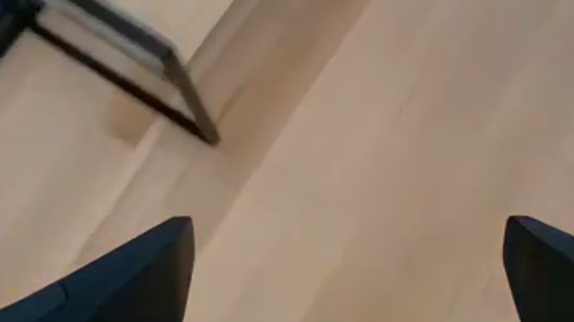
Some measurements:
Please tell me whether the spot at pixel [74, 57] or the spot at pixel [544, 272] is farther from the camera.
The spot at pixel [74, 57].
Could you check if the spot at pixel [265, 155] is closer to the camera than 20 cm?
No.
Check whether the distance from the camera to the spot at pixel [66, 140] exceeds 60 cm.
No.
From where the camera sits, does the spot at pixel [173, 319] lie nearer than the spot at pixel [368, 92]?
Yes.
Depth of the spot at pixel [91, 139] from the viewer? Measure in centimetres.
~42 cm.
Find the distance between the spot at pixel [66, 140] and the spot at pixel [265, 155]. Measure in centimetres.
~16 cm.
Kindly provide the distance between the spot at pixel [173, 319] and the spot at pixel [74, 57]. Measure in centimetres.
~40 cm.
